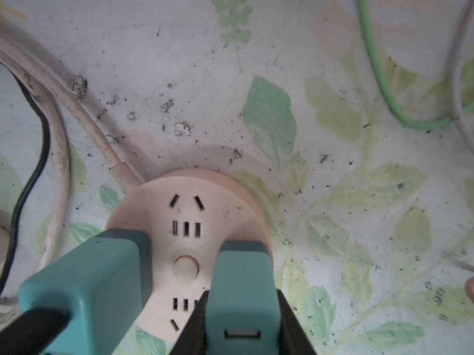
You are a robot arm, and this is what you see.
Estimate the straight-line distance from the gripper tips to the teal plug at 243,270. 2.0 centimetres
